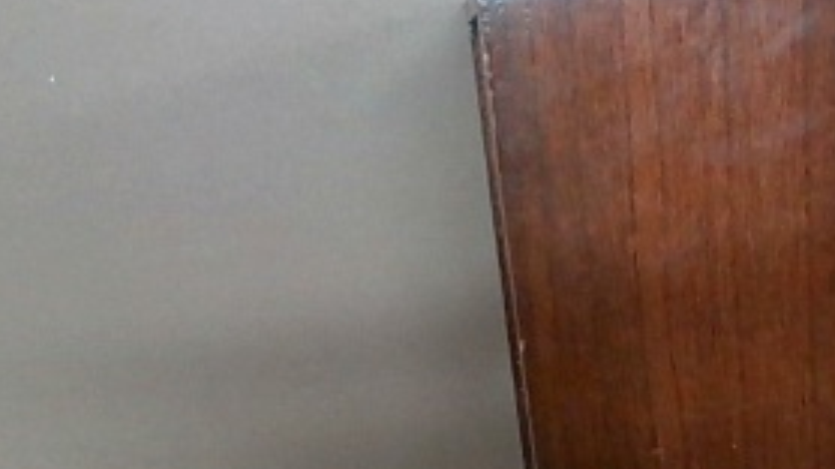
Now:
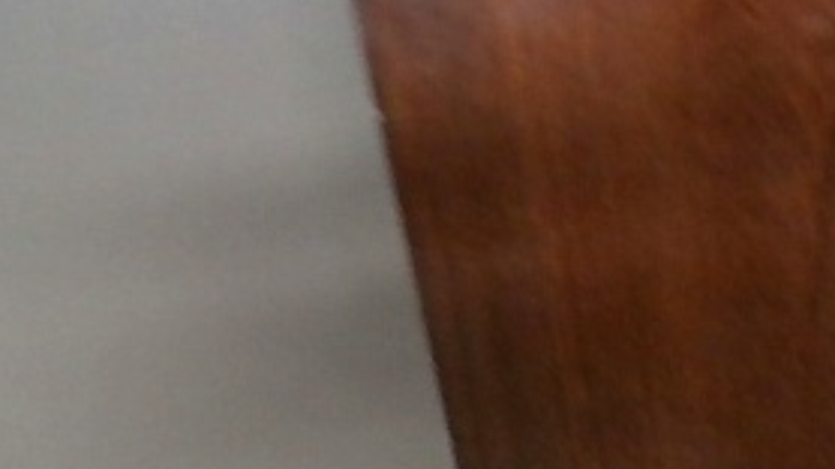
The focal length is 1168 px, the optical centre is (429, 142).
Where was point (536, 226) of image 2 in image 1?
[663, 465]
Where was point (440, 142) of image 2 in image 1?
[578, 377]
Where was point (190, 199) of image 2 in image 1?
[273, 392]
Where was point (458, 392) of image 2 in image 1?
out of view
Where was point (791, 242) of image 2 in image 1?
out of view
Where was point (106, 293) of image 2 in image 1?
out of view
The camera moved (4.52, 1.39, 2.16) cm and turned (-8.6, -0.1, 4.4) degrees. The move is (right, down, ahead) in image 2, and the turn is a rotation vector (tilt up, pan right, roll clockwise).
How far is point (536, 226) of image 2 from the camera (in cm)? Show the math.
Match in image 1: (663, 465)
Lens distortion: small
Corrected for the turn = (663, 465) rotated by (8.6, 0.1, -4.4) degrees = (675, 265)
Parallax in x = 675 - 536 = 139 px
Pixels from centre = 675 - 429 = 246 px
Depth = (focal length · move right - pixels from centre · move ahead) / parallax = (1168 · 4.52 - 246 · 2.16) / 139 = (5279.36 - 531.36) / 139 = 4748 / 139 = 34.2 cm
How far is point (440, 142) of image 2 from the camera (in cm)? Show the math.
Match in image 1: (578, 377)
Lens distortion: small
Corrected for the turn = (578, 377) rotated by (8.6, 0.1, -4.4) degrees = (588, 187)
Parallax in x = 588 - 440 = 148 px
Pixels from centre = 588 - 429 = 159 px
Depth = (focal length · move right - pixels from centre · move ahead) / parallax = (1168 · 4.52 - 159 · 2.16) / 148 = (5279.36 - 343.44) / 148 = 4935.92 / 148 = 33.4 cm
